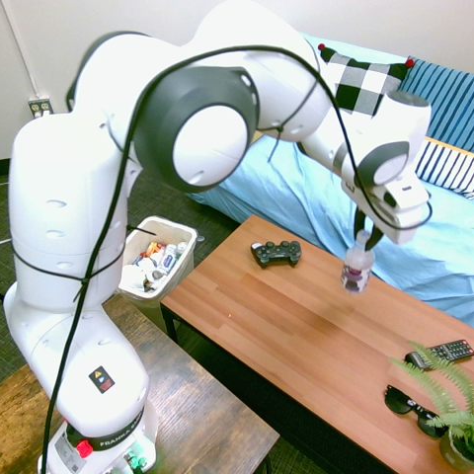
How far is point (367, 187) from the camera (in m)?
0.620
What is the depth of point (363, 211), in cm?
80.6
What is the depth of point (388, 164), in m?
0.595
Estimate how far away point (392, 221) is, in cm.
71.5
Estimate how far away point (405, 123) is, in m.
0.596
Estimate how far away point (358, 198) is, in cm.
79.7
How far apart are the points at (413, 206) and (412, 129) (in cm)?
13.8
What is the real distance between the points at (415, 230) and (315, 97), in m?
0.410
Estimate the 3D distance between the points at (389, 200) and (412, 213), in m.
0.046
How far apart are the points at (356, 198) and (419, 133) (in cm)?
20.9
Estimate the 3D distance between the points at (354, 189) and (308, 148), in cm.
19.6
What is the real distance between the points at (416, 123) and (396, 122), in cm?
3.6
